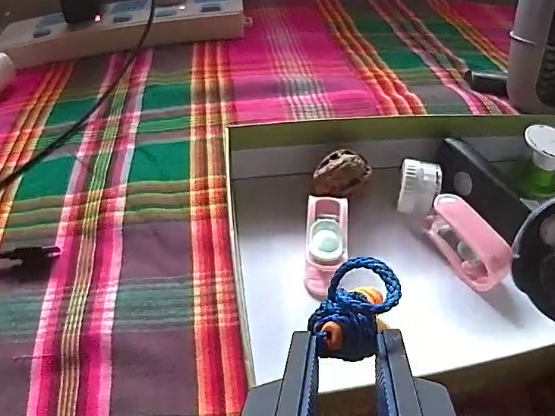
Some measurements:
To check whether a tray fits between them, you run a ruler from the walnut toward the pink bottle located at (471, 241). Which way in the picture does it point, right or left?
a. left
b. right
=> b. right
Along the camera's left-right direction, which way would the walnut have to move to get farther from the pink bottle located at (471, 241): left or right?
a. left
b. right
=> a. left
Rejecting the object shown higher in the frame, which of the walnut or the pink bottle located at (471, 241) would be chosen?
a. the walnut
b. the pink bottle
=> b. the pink bottle
